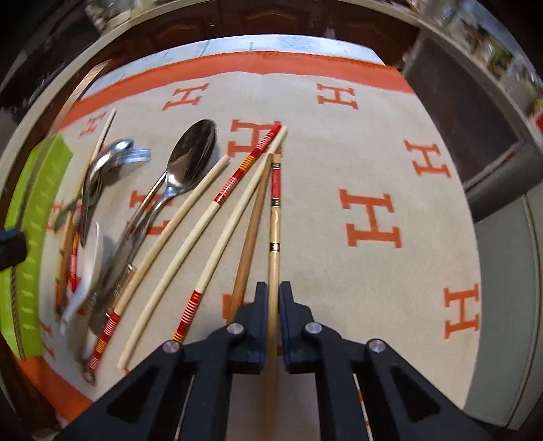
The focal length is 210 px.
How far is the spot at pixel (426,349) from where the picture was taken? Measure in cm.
I'd estimate 11.0 cm.
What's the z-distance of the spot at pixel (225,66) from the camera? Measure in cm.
20.8 cm or so.
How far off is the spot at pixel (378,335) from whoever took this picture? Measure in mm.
Approximately 117 mm.
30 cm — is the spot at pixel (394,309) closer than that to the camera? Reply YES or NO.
YES
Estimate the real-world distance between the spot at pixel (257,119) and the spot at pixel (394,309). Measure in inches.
Looks like 7.7 in.
